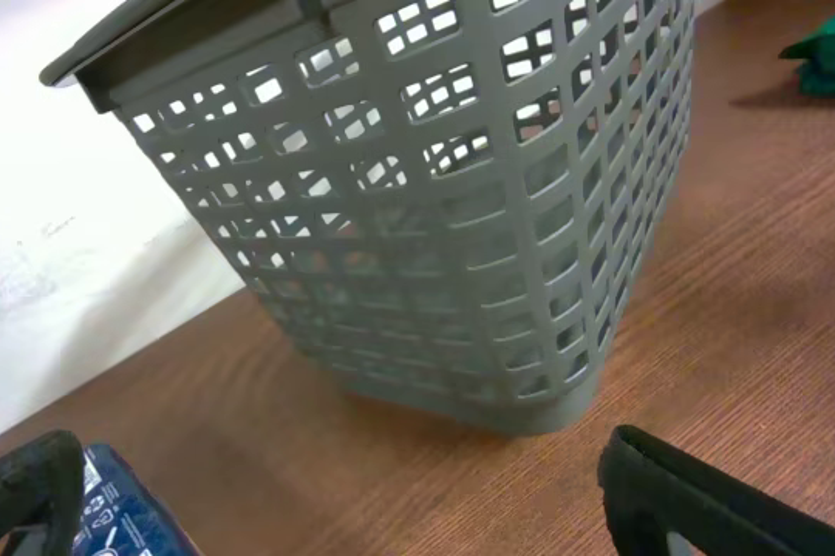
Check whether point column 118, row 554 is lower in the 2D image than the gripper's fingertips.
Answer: yes
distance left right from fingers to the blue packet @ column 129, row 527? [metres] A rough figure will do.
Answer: left 0.11 m
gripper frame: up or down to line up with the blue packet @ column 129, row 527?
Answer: down
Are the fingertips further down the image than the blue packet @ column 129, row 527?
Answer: no
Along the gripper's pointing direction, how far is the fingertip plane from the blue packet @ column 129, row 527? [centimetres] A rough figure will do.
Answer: approx. 10 cm
